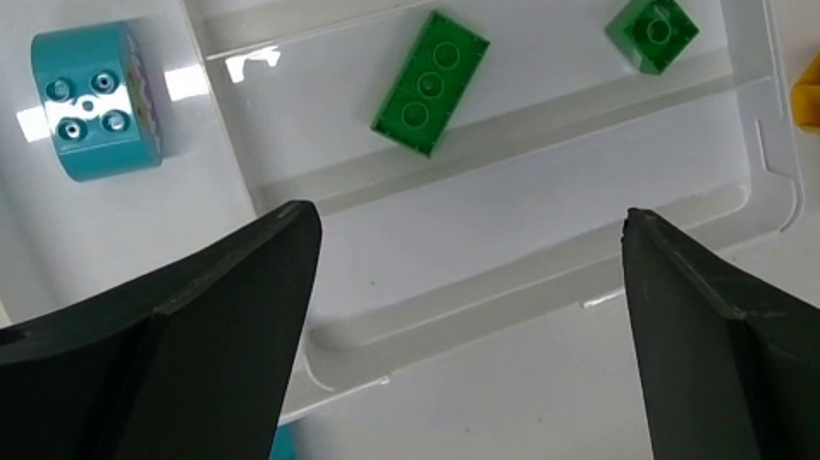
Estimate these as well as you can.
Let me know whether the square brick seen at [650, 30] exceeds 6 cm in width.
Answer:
no
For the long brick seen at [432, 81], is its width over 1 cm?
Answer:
yes
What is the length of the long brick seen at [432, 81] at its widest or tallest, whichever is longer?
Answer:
6.4 cm
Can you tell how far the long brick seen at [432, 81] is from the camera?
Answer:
32.6 cm
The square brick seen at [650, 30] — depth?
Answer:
34.2 cm
